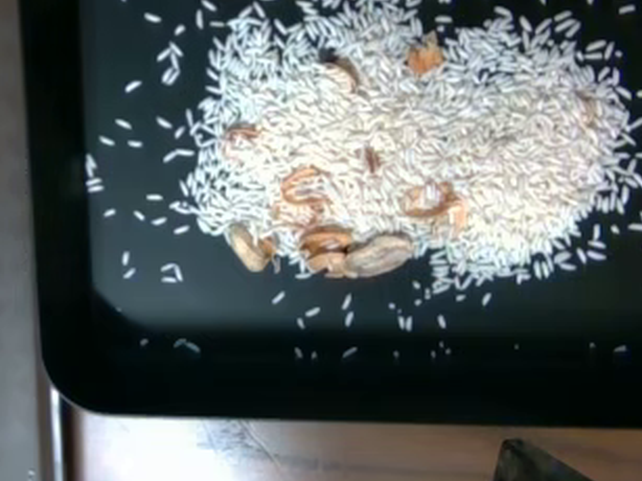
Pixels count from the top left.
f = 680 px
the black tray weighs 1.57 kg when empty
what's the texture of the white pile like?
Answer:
grainy, lots of small loose grains
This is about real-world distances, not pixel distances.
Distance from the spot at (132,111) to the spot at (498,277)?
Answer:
16.0 centimetres
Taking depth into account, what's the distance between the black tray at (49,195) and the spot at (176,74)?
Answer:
6.9 centimetres
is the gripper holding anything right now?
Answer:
no, nothing visible
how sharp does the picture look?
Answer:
a bit blurry and low-res
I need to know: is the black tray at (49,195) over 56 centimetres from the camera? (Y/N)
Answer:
N
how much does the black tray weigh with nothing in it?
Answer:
1.57 kg
